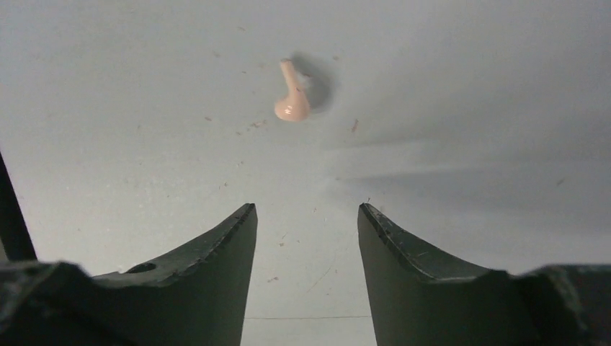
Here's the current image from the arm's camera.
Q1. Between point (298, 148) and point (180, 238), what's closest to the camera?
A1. Point (298, 148)

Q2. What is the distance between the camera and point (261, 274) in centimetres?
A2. 20.1 centimetres

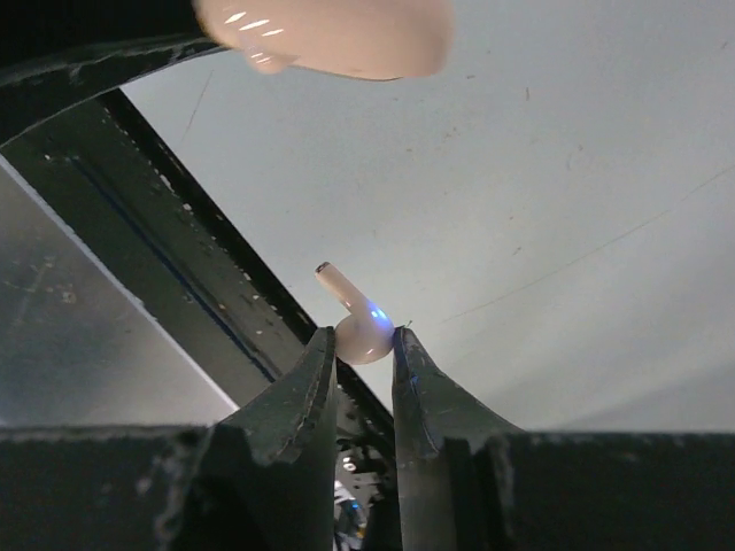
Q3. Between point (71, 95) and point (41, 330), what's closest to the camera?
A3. Point (71, 95)

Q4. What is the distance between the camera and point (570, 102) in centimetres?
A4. 30.9 centimetres

